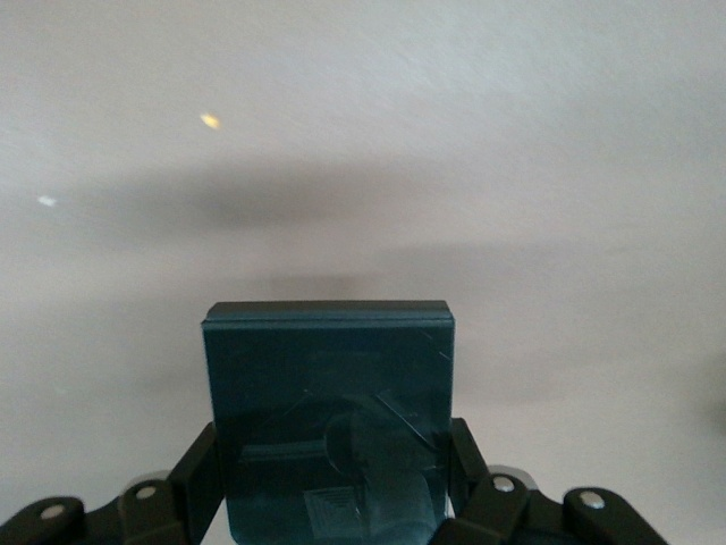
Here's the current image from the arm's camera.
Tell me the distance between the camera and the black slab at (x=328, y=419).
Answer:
The camera is 5.0 inches from the black slab at (x=328, y=419).
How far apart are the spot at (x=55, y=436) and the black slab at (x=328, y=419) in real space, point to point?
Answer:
Close to 7.4 inches.
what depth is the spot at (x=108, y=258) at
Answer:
7.9 inches or so.
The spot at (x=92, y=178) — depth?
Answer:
Maybe 7.5 inches.
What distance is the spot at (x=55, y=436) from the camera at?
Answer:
Looks like 9.0 inches.
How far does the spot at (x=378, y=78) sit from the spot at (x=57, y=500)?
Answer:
6.8 inches or so.
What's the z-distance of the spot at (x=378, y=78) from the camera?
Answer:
About 7.1 inches.
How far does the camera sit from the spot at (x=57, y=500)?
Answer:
Close to 4.1 inches.
